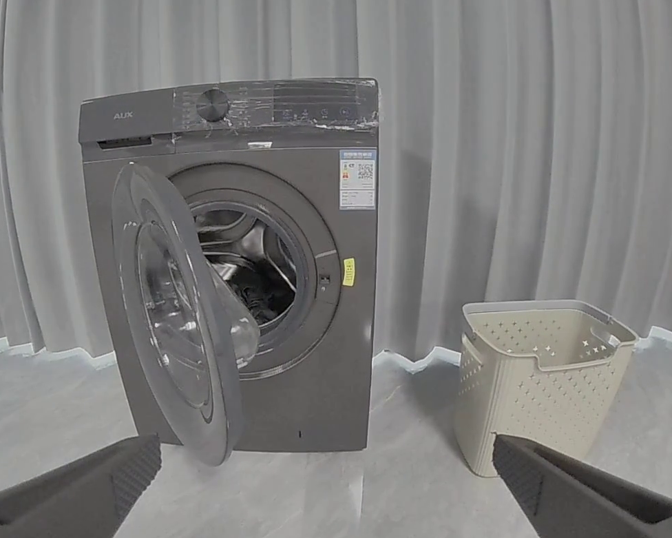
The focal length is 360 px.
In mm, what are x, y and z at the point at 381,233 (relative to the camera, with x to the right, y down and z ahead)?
(146, -114, 1132)

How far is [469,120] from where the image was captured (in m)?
1.036

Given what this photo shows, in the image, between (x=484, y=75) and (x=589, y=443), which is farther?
(x=484, y=75)

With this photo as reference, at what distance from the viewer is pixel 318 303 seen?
718mm

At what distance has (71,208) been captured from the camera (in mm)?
1006

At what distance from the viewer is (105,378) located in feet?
3.570

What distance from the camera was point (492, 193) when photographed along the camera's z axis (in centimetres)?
107.6

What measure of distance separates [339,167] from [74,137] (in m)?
0.944

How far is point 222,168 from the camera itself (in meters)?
0.627

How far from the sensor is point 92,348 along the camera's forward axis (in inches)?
45.39

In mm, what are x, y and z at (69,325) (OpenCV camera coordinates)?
(-1030, 227, 1176)

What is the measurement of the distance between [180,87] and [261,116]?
172 mm

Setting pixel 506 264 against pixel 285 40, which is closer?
pixel 285 40

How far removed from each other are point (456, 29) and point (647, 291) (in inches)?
48.88

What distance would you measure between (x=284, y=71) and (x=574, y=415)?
119.0 cm

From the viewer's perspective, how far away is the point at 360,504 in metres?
0.696

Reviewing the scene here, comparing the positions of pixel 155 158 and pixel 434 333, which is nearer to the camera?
pixel 155 158

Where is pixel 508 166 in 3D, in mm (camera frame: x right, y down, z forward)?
(544, -319, 1042)

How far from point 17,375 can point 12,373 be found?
0.127 ft

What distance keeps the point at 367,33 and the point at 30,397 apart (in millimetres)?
1576

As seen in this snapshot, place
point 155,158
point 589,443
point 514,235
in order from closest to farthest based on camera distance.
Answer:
1. point 155,158
2. point 589,443
3. point 514,235

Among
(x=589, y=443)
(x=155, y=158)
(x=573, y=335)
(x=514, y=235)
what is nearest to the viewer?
(x=155, y=158)

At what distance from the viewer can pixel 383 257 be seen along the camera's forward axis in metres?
1.156
